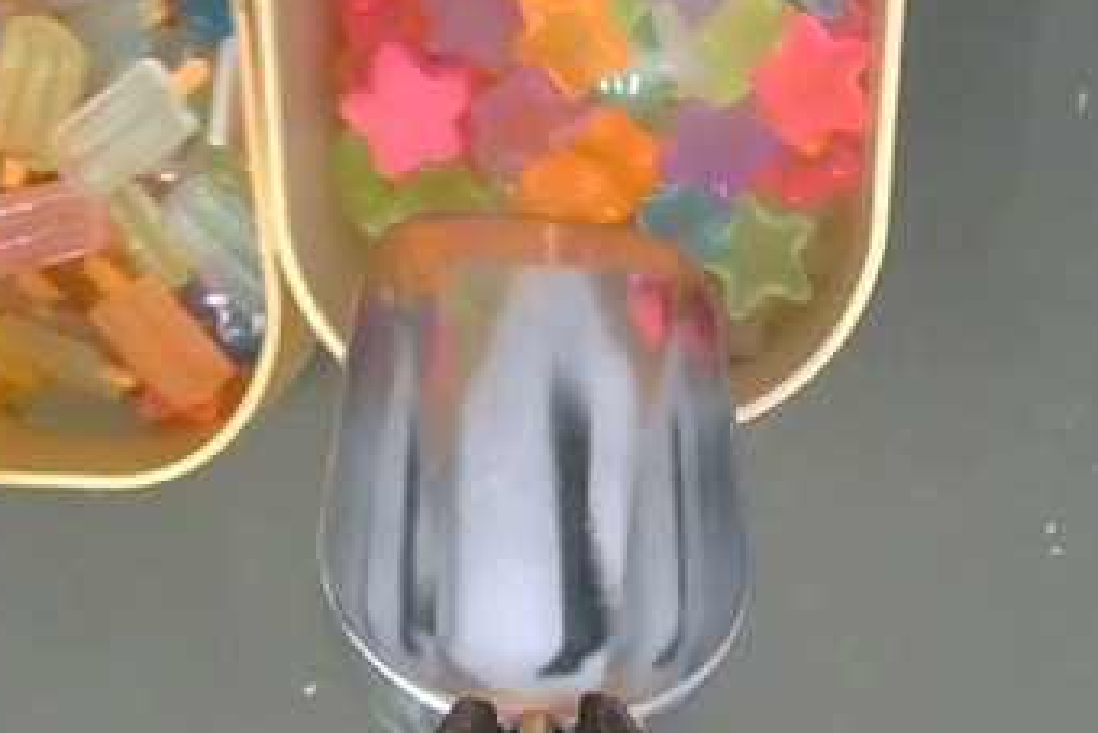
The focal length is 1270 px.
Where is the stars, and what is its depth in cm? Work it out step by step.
Location: (595, 20)
Opposite edges: (521, 37), (624, 37)
Span in pixels = 624 - 521 = 103 px
Physical span: about 1.8 cm
Distance from the camera = focal length * physical span / span in pixels = 1270 * 1.8 / 103 = 22.2 cm
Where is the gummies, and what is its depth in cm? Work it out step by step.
Location: (27, 114)
Opposite edges: (10, 157), (56, 19)
Span in pixels = sqrt((56 - 10)^2 + (157 - 19)^2) = 145 px
Physical span: about 2.8 cm
Distance from the camera = focal length * physical span / span in pixels = 1270 * 2.8 / 145 = 24.5 cm
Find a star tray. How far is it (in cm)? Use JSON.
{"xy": [873, 243], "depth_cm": 20.4}
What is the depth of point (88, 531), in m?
0.293
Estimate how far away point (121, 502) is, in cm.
28.8
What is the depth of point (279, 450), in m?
0.278
